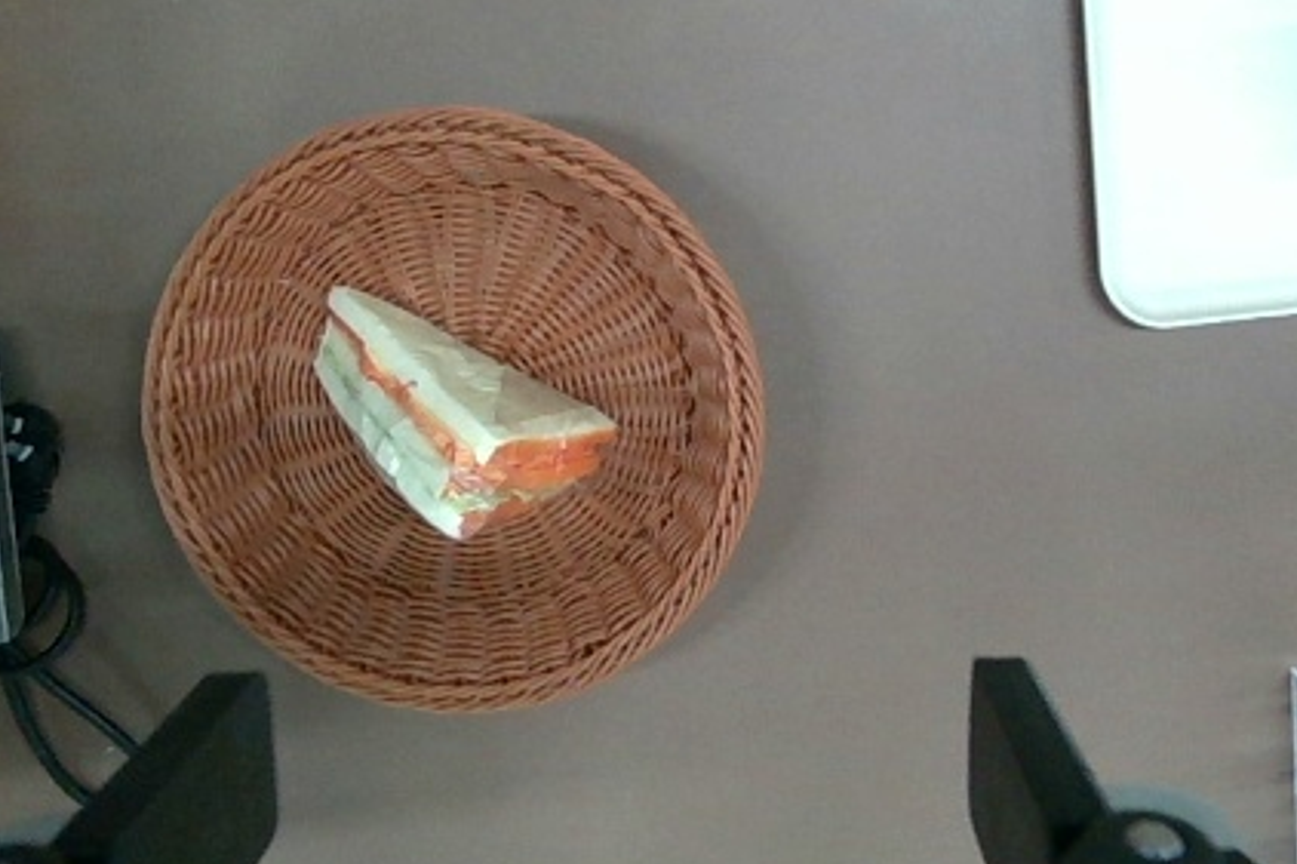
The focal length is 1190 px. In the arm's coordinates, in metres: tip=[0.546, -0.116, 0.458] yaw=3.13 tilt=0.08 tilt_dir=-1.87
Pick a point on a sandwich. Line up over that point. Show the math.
Sandwich: pixel (447, 416)
Where the gripper would land: (737, 316)
Error right in the picture ≈ -0.123 m
Error up in the picture ≈ -0.034 m
Picture right, in the arm's axes = (cos(yaw), sin(yaw)) = (cos(3.13), sin(3.13)) = (-1.000, 0.012)
Picture up, in the arm's axes = (-sin(yaw), cos(yaw)) = (-0.012, -1.000)
Move = error right × picture right + error up × picture up = -0.123 × (-1.000, 0.012) + (-0.034) × (-0.012, -1.000) = (0.123, 0.033) m
Goal = tip + move = (0.546, -0.116) + (0.123, 0.033) = (0.669, -0.083) m
Length of the move = √(0.123² + 0.033²) = 0.127 m
Lined up to begin with (within 0.02 m)? 0.127 ≥ 0.02, so no
